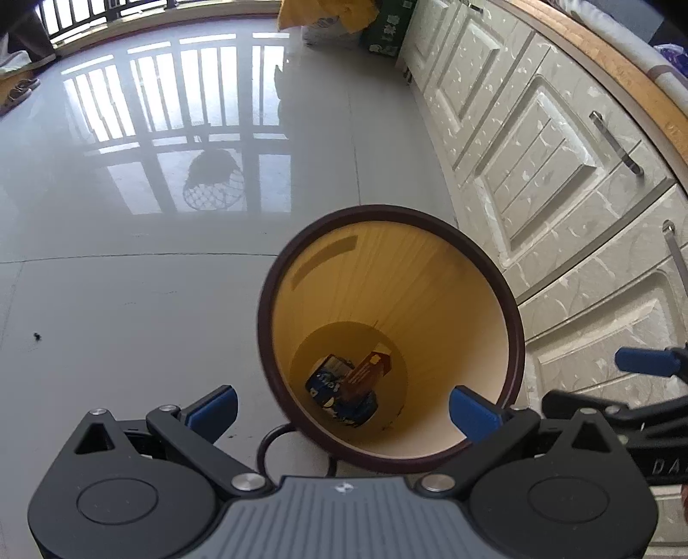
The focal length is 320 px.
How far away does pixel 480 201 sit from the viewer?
21.51 inches

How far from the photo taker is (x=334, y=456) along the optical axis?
0.711 feet

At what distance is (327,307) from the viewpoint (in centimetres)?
44.4

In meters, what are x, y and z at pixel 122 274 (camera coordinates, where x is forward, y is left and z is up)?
(0.496, 0.416, 0.075)

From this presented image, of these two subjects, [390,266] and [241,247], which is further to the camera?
[241,247]

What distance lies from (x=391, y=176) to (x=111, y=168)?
27.83 inches

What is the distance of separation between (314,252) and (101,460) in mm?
272

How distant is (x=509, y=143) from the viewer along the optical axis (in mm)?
434

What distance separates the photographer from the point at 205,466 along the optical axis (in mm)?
64

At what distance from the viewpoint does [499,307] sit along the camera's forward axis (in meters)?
0.303

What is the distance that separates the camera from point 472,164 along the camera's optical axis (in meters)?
0.561

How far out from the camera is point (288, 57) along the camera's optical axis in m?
0.892

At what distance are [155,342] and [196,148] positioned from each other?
48.5cm

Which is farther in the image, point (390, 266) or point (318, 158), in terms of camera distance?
point (318, 158)

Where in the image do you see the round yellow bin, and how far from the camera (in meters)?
(430, 274), 0.367 meters

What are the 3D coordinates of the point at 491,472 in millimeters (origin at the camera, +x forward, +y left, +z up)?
(60, -33, -36)

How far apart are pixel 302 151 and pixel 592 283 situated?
0.653 m

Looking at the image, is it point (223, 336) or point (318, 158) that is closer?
point (223, 336)
